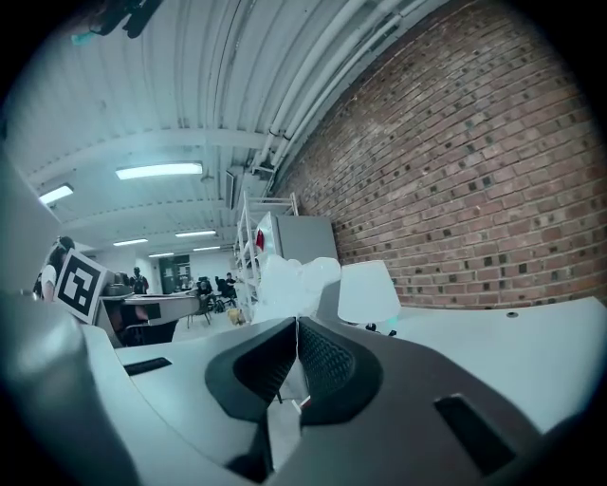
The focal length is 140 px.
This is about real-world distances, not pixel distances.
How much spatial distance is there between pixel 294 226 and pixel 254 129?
1.528 metres

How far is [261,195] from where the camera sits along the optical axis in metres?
2.558

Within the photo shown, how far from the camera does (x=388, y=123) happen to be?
2.248 ft

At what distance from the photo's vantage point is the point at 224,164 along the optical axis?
1.955 meters

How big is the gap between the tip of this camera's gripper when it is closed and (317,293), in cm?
3.1

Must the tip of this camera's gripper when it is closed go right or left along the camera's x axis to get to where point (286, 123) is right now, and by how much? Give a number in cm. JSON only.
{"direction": "left", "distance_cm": 16.1}

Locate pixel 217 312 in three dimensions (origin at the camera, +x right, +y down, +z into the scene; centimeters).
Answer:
(-234.8, 188.5, 348.1)

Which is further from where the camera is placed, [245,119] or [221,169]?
[221,169]

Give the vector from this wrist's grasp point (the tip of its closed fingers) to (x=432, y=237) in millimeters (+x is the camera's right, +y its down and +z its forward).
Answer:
(710, -95, 501)

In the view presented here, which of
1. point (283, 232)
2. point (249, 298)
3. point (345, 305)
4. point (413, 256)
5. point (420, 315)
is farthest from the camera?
point (249, 298)

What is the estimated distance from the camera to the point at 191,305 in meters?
0.166

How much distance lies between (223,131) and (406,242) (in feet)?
7.153

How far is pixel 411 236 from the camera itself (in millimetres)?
716

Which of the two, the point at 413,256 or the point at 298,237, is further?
the point at 298,237

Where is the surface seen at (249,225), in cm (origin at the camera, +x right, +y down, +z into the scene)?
(-51.8, -20.3, 138.9)

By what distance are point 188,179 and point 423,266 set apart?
3.270 meters

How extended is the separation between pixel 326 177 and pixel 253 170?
1.164 metres

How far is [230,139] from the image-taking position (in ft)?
4.648

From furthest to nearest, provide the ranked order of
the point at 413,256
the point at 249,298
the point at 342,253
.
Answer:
the point at 249,298 > the point at 342,253 > the point at 413,256

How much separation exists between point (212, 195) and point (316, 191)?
241.6 cm

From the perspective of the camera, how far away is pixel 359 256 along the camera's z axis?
3.480ft

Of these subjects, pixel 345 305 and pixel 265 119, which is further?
pixel 265 119

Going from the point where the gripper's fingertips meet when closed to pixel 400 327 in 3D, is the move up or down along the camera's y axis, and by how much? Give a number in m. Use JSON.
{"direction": "down", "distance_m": 0.345}

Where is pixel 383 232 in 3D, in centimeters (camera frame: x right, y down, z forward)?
(54.5, -9.0, 87.1)

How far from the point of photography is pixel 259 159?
65.96 inches

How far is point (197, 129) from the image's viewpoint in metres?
1.184

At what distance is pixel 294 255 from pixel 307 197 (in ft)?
2.875
